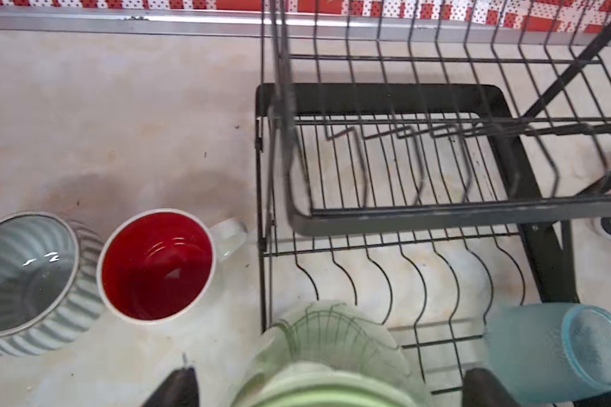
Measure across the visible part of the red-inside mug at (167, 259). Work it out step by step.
Physical size: about 9.6 cm
Opposite edges: (121, 225), (207, 289)
Size in pixels = sqrt((207 - 121)^2 + (289 - 225)^2) = 107 px
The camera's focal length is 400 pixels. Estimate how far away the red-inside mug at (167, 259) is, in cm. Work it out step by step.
Depth = focal length * physical size / size in pixels = 400 * 9.6 / 107 = 35.9 cm
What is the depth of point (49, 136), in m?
0.411
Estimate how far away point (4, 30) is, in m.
0.460
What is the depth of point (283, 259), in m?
0.375
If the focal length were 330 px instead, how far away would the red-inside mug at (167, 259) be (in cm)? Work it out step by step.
Depth = focal length * physical size / size in pixels = 330 * 9.6 / 107 = 29.6 cm
